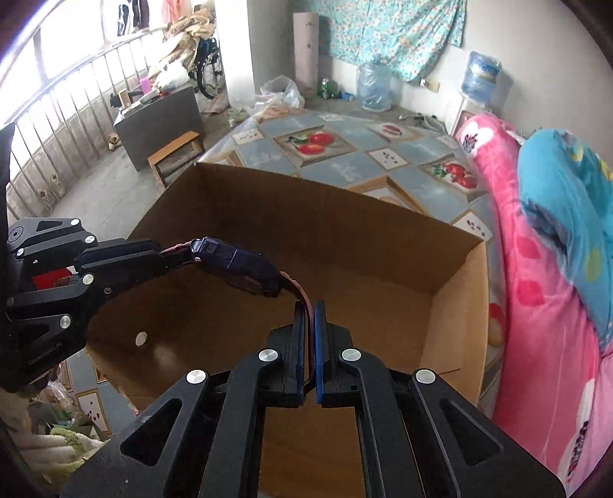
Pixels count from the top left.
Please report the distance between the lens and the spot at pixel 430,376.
2.6 in.
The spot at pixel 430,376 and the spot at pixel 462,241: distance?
5.8 in.
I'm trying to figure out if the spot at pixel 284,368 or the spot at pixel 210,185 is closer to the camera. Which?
The spot at pixel 284,368.
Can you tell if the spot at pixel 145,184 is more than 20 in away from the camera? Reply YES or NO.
YES.
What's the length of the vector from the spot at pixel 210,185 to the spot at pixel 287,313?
6.0 in.
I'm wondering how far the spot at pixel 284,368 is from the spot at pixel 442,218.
11.3 in.
